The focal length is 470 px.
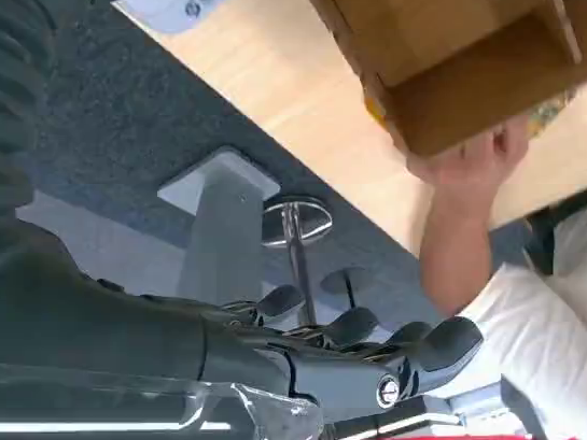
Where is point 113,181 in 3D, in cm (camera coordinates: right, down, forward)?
(-60.8, -13.3, 166.5)

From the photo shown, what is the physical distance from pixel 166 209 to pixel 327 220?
63.0 centimetres

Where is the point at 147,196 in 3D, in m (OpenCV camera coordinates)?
(-0.525, -0.086, 1.759)

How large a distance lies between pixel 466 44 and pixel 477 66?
0.72 inches

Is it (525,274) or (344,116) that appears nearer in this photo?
(344,116)

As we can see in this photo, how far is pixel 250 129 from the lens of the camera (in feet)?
5.041

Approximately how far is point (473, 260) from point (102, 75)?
3.699 feet

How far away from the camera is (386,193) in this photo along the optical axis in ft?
1.704

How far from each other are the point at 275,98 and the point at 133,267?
5.965 ft

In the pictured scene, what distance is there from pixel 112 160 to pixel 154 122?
226 mm

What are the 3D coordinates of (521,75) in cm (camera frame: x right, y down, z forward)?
(12.6, -8.0, 24.5)

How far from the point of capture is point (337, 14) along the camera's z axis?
0.843 ft

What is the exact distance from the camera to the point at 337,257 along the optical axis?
87.57 inches

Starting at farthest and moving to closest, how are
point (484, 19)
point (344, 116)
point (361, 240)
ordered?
point (361, 240) → point (344, 116) → point (484, 19)

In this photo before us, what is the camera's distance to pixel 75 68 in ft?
4.178

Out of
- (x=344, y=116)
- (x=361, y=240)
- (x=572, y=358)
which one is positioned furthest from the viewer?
(x=361, y=240)

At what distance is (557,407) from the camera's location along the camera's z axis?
2.006 ft

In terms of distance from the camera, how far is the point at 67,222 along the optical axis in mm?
1778

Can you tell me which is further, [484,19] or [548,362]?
[548,362]

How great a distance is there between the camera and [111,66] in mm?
1284

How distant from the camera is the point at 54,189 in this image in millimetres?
1667

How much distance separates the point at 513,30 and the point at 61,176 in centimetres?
161.7

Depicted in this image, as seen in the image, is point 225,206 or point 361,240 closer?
point 225,206
